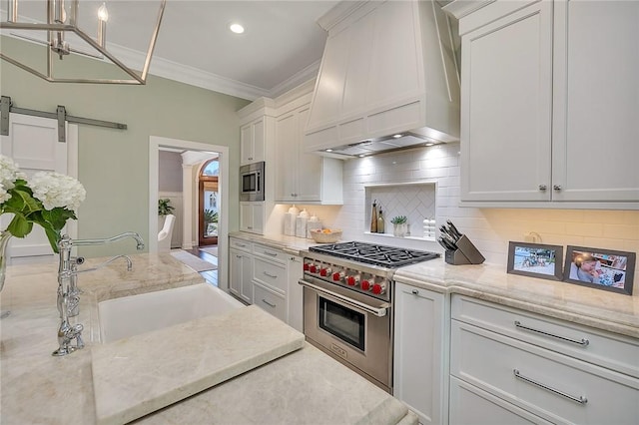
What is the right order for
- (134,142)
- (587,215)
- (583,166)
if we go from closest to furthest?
(583,166)
(587,215)
(134,142)

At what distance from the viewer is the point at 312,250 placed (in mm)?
2463

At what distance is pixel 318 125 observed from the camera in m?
2.53

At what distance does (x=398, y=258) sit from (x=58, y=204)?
1847 millimetres

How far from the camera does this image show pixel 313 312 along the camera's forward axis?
241 cm

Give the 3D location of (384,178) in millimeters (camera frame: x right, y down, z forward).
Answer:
(608, -320, 2693)

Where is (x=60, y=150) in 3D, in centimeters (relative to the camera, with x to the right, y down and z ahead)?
(-248, -60, 278)

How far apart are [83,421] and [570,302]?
171cm

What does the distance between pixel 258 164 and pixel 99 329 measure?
2766mm

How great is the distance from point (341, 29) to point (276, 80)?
60.9 inches

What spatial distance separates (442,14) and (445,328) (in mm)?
2125

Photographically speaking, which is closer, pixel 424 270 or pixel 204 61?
pixel 424 270

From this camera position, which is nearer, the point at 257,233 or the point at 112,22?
the point at 112,22

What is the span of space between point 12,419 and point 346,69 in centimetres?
249

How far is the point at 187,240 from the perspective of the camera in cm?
814

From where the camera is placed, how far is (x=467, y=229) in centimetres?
213

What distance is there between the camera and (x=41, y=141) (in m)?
2.71

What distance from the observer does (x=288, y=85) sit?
149 inches

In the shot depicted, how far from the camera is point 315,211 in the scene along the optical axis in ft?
11.5

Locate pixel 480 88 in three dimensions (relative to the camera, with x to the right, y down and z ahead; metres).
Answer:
(0.95, -0.74, 1.71)

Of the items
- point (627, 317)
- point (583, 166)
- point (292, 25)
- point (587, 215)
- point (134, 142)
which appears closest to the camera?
point (627, 317)

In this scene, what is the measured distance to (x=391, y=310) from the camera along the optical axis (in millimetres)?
1824

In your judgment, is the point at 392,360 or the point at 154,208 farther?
the point at 154,208
